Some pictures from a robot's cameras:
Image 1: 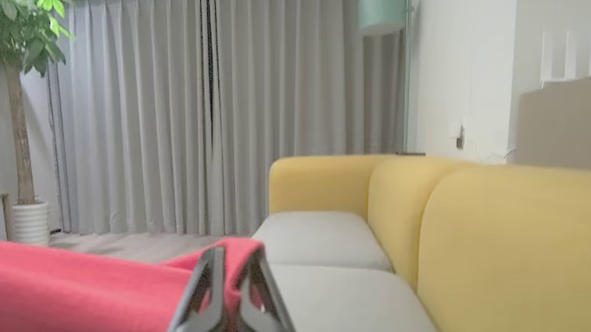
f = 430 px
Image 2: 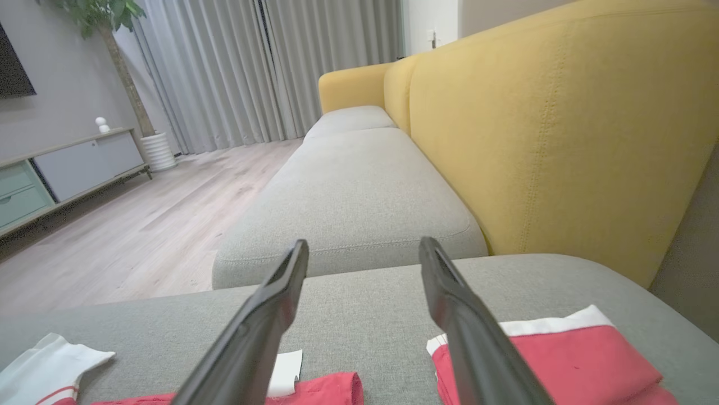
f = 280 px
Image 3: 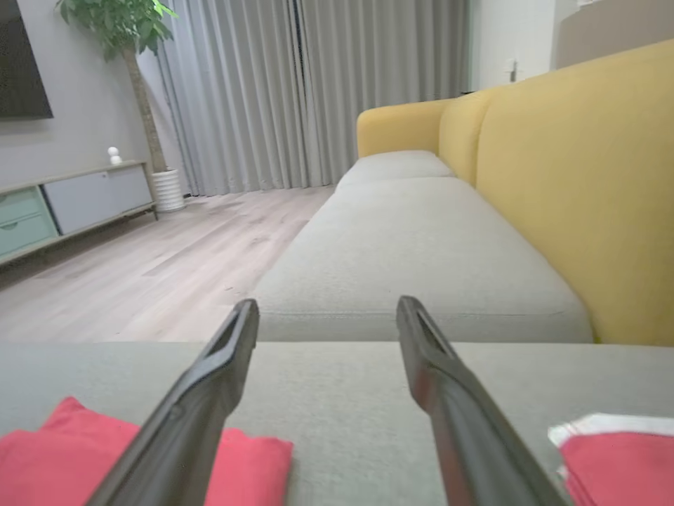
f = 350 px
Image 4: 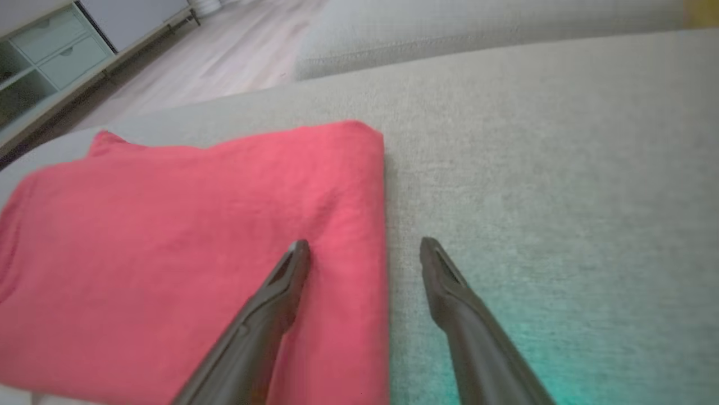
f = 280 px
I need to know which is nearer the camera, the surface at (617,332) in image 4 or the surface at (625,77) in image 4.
surface at (617,332) in image 4
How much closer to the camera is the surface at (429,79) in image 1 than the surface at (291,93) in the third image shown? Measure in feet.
2.6
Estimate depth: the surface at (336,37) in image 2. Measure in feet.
9.8
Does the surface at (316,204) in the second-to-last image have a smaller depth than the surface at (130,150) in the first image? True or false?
true
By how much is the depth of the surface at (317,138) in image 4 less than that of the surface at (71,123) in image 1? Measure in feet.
11.2
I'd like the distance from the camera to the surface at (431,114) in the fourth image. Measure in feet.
0.6
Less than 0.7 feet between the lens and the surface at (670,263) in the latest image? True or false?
true
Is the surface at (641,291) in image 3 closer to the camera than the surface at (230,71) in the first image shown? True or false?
true
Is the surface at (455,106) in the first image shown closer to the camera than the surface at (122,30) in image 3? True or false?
true
